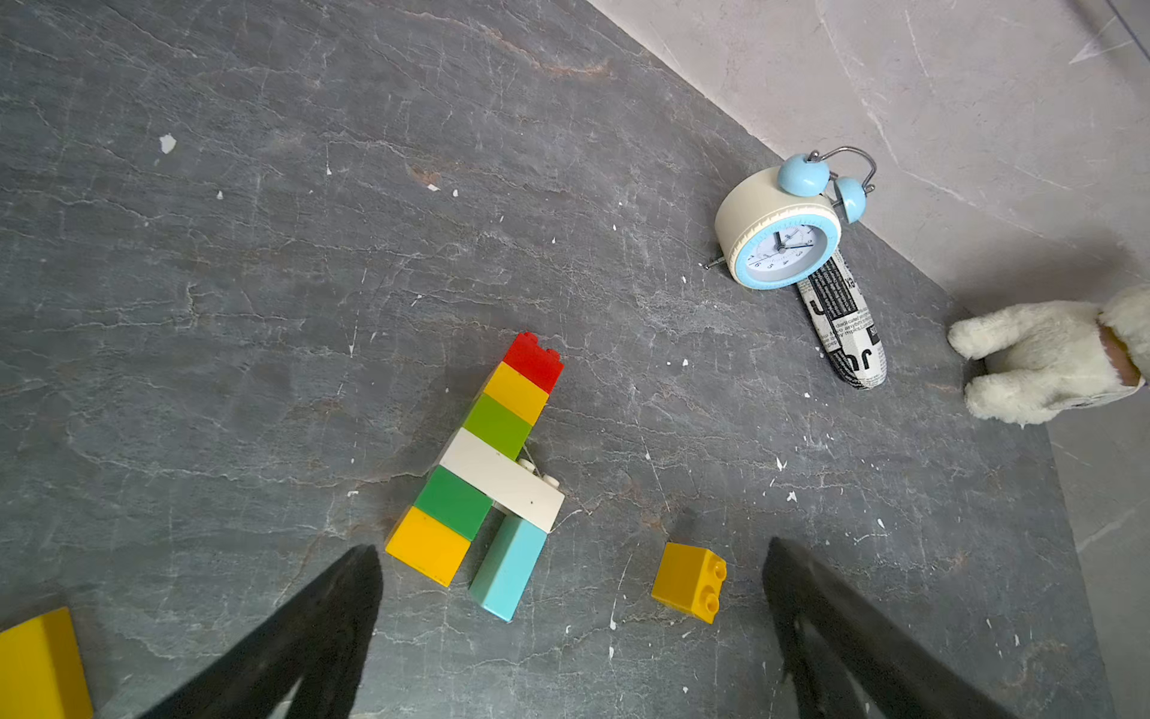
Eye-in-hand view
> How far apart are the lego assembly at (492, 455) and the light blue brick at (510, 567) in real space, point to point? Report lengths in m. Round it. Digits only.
0.05
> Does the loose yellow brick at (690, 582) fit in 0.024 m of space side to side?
no
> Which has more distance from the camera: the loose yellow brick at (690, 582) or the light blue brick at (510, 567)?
loose yellow brick
